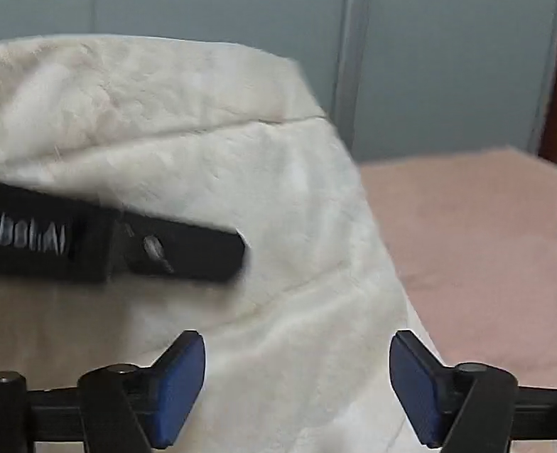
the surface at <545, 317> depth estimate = 38.2cm
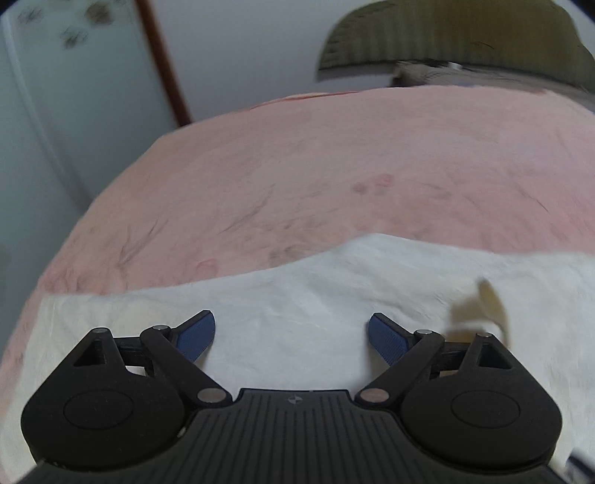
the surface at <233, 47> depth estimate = 103.1cm
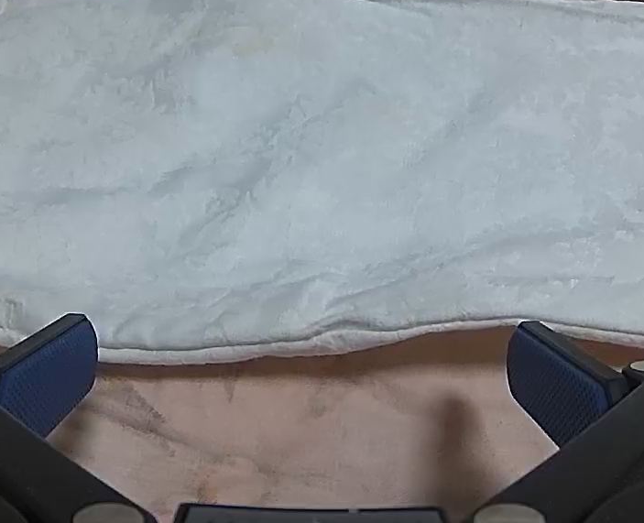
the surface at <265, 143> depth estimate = 23.1cm
